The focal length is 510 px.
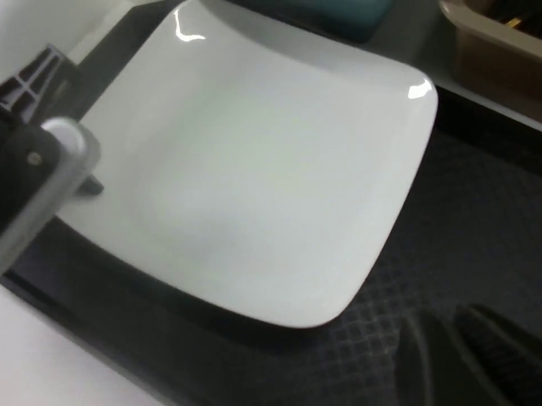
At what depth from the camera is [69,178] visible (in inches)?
9.48

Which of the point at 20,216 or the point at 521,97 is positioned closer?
the point at 20,216

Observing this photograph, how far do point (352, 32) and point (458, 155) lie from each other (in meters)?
0.135

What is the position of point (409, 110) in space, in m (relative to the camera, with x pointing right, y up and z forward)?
(0.107, 0.072, 0.401)

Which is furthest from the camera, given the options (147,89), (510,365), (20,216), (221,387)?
(147,89)

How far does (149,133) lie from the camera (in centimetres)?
41.2

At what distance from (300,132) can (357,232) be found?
0.310ft

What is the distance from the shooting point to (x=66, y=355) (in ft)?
1.122

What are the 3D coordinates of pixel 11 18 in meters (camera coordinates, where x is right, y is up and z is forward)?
(-0.198, 0.140, 0.389)

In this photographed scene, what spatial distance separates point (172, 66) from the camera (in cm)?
43.7

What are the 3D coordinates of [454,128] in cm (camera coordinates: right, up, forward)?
(14.5, 5.9, 41.1)

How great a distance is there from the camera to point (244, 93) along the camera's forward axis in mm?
423

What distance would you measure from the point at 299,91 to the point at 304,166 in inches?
2.70

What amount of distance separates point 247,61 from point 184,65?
0.177ft

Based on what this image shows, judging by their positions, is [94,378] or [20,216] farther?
[94,378]

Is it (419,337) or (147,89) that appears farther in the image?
(147,89)

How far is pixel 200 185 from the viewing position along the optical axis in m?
0.392

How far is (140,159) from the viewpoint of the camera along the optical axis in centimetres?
40.3

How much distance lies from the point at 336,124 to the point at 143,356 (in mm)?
224

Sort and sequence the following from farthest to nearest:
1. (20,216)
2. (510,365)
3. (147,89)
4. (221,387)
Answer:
1. (147,89)
2. (221,387)
3. (20,216)
4. (510,365)

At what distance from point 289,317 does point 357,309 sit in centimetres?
4.8

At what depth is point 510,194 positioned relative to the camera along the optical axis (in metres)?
0.386

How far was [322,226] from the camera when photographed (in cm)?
37.3
